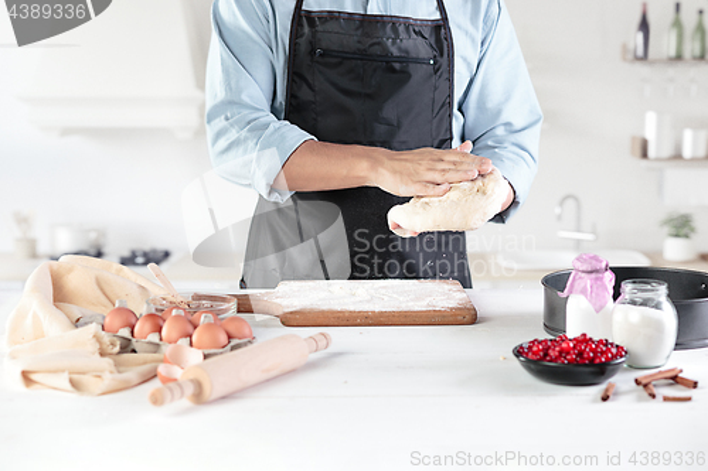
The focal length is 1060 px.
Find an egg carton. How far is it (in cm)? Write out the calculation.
Location: (157, 342)
Opposite edges: (77, 326), (252, 342)
Size in pixels = √((252 - 77)² + (342 - 326)²) = 176 px
Actual size ≈ 24.7 cm
Distance from the camera = focal length × actual size / size in pixels = 1060 × 24.7 / 176 = 148.8 cm
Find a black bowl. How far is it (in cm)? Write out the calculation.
Location: (569, 371)
Opposite edges: (521, 365), (616, 372)
Size in pixels = √((616 - 521)² + (372 - 365)²) = 95 px
Actual size ≈ 12.3 cm
Distance from the camera = focal length × actual size / size in pixels = 1060 × 12.3 / 95 = 137.2 cm
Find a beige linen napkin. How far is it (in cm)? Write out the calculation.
Location: (68, 342)
Opposite edges: (27, 388), (126, 268)
Size in pixels = √((126 - 27)² + (388 - 268)²) = 156 px
Actual size ≈ 22.2 cm
Distance from the camera = focal length × actual size / size in pixels = 1060 × 22.2 / 156 = 150.8 cm
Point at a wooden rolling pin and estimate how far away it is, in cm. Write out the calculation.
Location: (240, 369)
Opposite edges: (149, 399), (330, 338)
Size in pixels = √((330 - 149)² + (399 - 338)²) = 191 px
Actual size ≈ 24.8 cm
Distance from the camera = focal length × actual size / size in pixels = 1060 × 24.8 / 191 = 137.6 cm
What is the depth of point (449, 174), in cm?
167.1
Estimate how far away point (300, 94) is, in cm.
199.9
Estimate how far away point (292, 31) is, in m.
1.96
